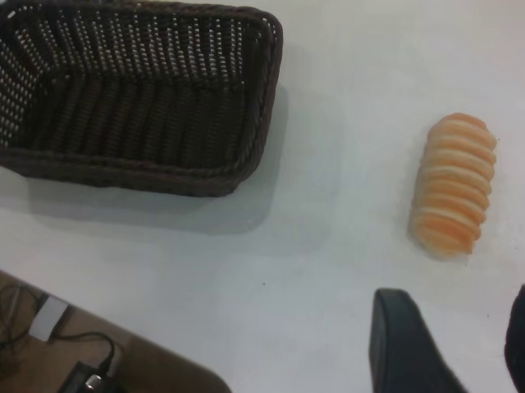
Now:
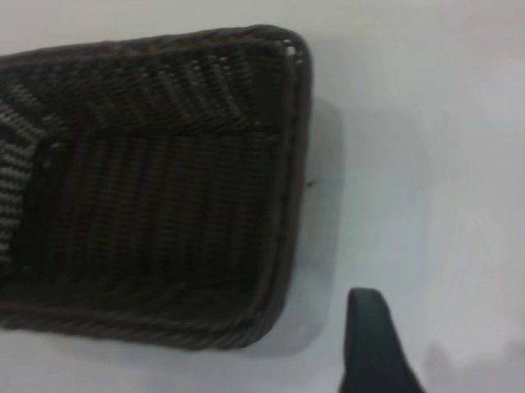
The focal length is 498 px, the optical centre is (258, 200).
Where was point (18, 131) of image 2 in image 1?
[31, 59]
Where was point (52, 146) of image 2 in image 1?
[52, 81]
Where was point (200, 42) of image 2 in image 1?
[205, 11]
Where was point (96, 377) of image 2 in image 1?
[76, 248]
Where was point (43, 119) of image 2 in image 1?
[53, 55]
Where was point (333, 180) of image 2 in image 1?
[278, 130]
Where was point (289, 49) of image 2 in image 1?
[269, 24]
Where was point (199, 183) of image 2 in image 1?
[178, 120]
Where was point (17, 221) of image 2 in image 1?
[17, 126]
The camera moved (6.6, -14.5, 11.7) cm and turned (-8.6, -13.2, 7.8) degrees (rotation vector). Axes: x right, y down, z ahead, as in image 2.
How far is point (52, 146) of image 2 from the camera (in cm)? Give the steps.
Match in image 1: (52, 81)
Lens distortion: small
With the camera's turn undone = (52, 81) rotated by (8.6, 13.2, -7.8) degrees = (152, 31)
Shift in y = 31 - 146 = -115 px
Pixels from centre = 31 - 200 = -169 px
Depth = (focal length * move down - pixels from centre * move ahead) / shift = (498 * (-14.5) - (-169) * 11.7) / (-115) = (-7221 - (-1977.3)) / (-115) = -5243.7 / (-115) = 45.6 cm
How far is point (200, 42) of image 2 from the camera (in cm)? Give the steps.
Match in image 1: (205, 11)
Lens distortion: small
With the camera's turn undone = (205, 11) rotated by (8.6, 13.2, -7.8) degrees = (288, -78)
Shift in y = -78 - 42 = -120 px
Pixels from centre = -78 - 200 = -278 px
Depth = (focal length * move down - pixels from centre * move ahead) / shift = (498 * (-14.5) - (-278) * 11.7) / (-120) = (-7221 - (-3252.6)) / (-120) = -3968.4 / (-120) = 33.1 cm
